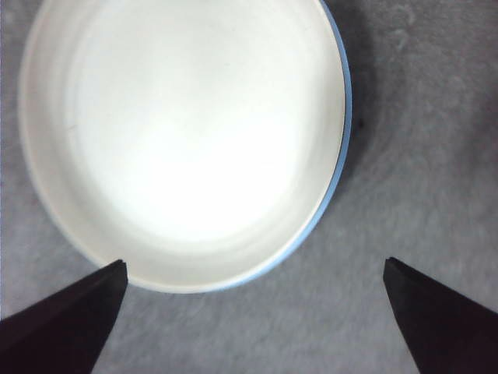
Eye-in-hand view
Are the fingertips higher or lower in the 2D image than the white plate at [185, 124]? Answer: Lower.
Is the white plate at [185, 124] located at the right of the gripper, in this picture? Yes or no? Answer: No.
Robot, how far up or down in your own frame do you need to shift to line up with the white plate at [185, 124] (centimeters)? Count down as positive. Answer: -2.8
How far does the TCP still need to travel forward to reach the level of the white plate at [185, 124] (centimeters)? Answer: 12.0
